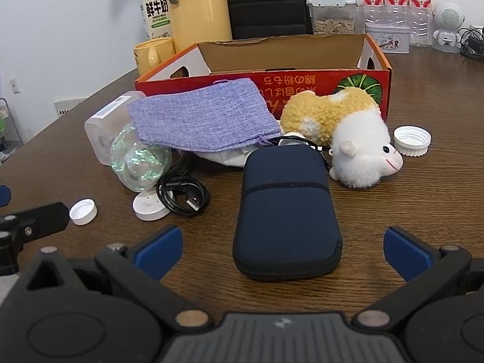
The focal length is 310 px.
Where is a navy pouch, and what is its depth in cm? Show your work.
Position in the image: (286, 212)
Edge pixels: (237, 217), (333, 208)
Size in the image = √((333 − 237)² + (217 − 208)²) = 96 px
Actual size ≈ 6.9 cm
Distance from the camera = focal length × actual size / size in the image = 310 × 6.9 / 96 = 22.3 cm
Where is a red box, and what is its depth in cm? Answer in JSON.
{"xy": [308, 54], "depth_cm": 54.5}
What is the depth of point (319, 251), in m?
0.186
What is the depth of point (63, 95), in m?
1.131
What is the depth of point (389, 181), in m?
0.273
